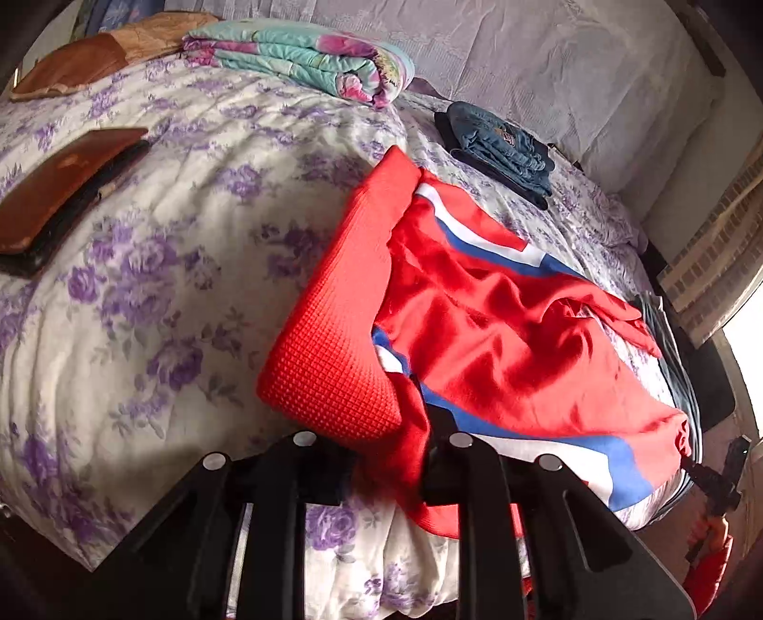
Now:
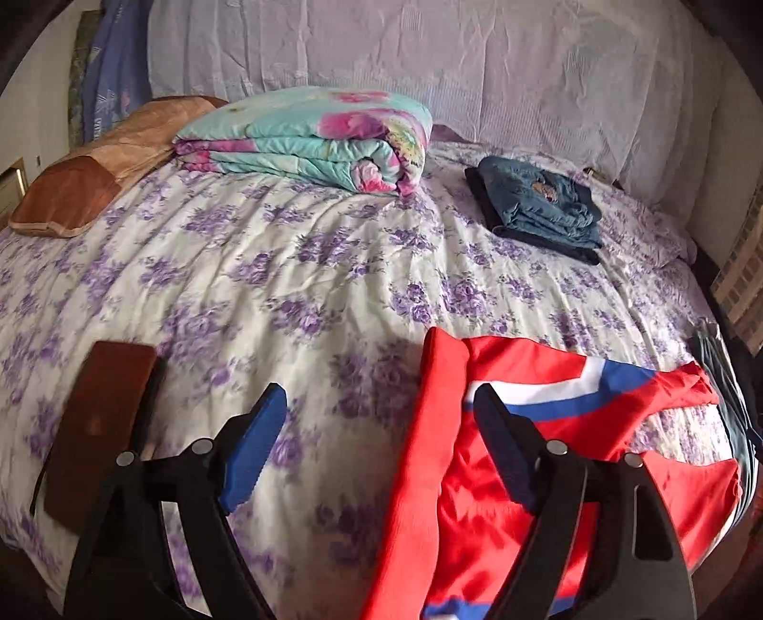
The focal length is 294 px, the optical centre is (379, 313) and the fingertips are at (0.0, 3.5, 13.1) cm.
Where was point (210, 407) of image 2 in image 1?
[185, 160]
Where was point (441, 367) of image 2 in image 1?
[397, 164]
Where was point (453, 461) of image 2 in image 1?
[403, 220]
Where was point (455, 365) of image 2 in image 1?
[409, 172]
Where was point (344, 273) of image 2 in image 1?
[318, 124]
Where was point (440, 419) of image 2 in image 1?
[394, 187]
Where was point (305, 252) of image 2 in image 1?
[288, 111]
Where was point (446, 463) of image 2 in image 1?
[396, 217]
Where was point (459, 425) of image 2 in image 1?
[409, 202]
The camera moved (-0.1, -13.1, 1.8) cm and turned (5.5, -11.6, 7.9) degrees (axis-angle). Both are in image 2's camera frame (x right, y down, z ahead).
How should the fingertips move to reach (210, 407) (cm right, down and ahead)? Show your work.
In image 1: (185, 160)
Lens distortion: too large to triangulate
Estimated depth: about 16.0 cm
Right of the camera: about -10.9 cm
Down from the camera: about 6.1 cm
Offset = (right, down, depth) - fingertips = (-10.9, 6.1, 16.0) - (0.0, 3.5, 13.1) = (-10.9, 2.6, 2.9) cm
Between the fingers? no
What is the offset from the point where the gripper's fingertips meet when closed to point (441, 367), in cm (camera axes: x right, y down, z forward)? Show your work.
In image 1: (397, 164)
Lens distortion: too large to triangulate
Estimated depth: about 18.2 cm
Right of the camera: about 3.9 cm
Down from the camera: about 3.5 cm
Offset = (right, down, depth) - fingertips = (3.9, 3.5, 18.2) - (0.0, 3.5, 13.1) = (3.9, 0.0, 5.1) cm
Between the fingers? no
